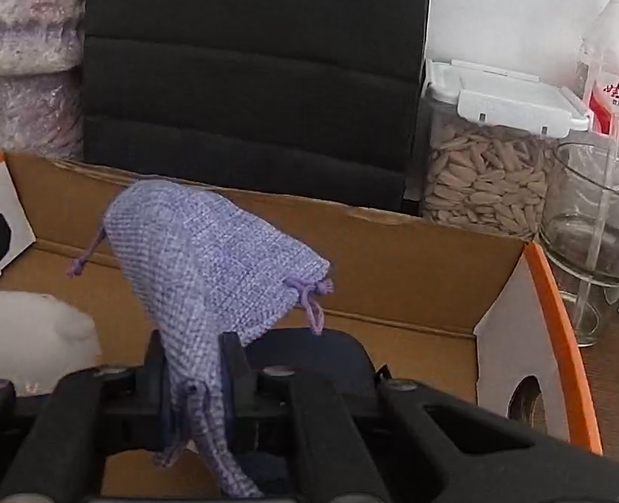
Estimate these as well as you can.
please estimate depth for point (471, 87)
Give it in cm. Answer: 35.1 cm.
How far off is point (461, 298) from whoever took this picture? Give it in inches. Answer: 12.3 in.
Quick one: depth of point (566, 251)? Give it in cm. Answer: 30.9 cm.
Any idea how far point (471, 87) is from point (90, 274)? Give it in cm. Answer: 27.5 cm.
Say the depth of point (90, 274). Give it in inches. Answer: 13.1 in.
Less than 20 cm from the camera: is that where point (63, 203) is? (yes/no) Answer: No.
